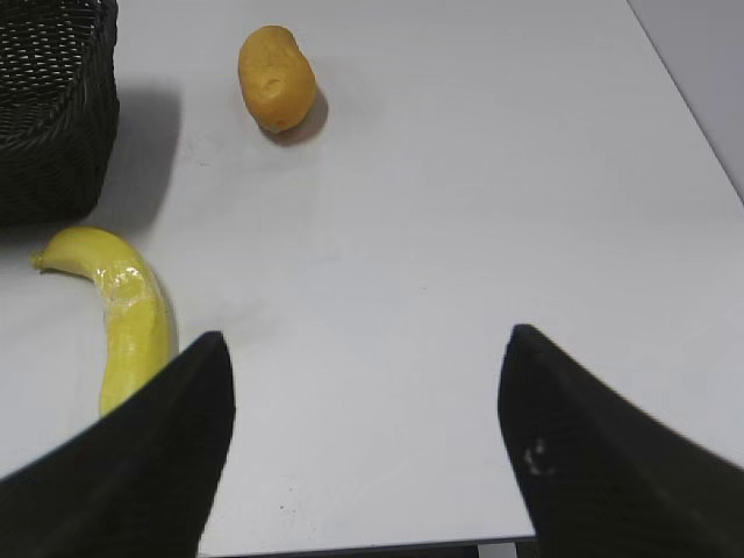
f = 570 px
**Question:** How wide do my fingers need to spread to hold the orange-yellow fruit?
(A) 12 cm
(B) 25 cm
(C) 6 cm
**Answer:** (C) 6 cm

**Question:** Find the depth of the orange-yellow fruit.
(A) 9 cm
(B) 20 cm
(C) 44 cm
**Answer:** (C) 44 cm

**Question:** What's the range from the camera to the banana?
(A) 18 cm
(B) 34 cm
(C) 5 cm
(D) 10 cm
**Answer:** (B) 34 cm

